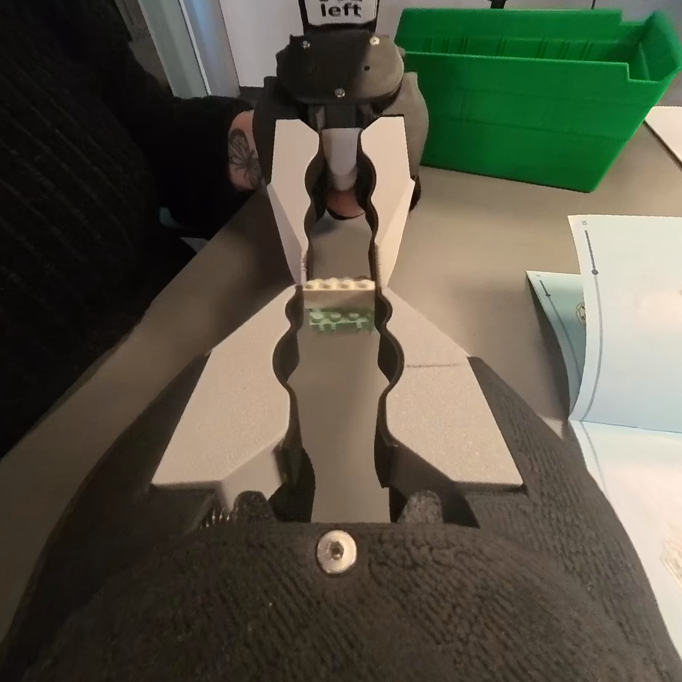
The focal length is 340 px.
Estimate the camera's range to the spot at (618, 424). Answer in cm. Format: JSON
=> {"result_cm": 17.8}
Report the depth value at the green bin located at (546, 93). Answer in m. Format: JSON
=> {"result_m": 0.262}
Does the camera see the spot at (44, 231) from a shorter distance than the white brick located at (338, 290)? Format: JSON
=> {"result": false}
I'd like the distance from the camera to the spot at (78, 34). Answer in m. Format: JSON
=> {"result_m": 0.216}
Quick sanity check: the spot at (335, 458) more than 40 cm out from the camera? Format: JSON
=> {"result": false}
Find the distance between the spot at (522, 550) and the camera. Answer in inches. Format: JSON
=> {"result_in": 2.2}
